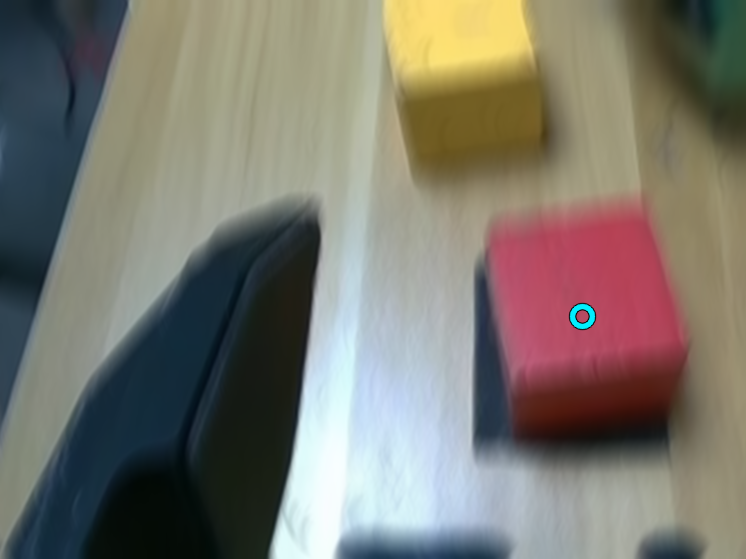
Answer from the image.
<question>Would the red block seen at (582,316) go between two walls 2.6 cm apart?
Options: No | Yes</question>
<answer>No</answer>
